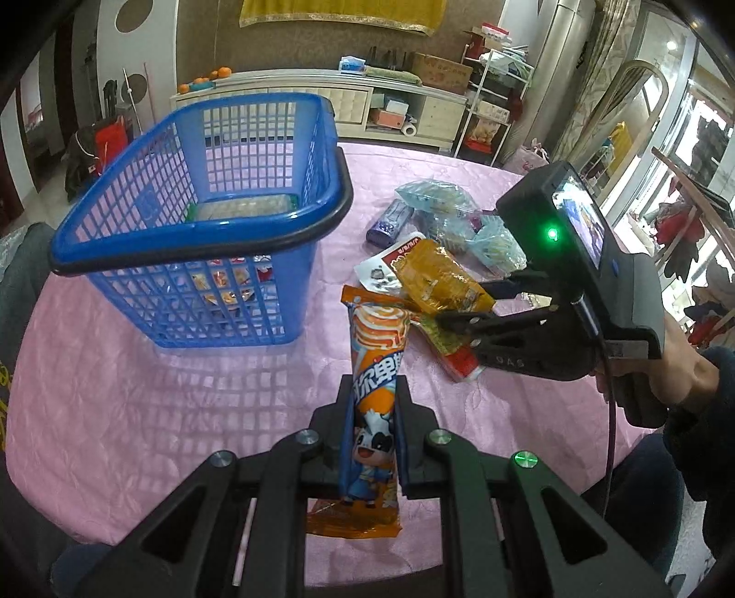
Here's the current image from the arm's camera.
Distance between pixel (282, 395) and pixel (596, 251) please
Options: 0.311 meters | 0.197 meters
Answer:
0.197 meters
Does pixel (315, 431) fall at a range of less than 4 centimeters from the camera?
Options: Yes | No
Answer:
No
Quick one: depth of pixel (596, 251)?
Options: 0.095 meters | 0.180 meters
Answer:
0.095 meters
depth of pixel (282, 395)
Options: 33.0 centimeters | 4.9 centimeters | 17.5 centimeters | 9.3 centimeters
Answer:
17.5 centimeters
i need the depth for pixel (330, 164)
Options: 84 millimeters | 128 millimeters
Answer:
128 millimeters
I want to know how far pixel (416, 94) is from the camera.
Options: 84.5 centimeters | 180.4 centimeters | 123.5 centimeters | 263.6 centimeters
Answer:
123.5 centimeters
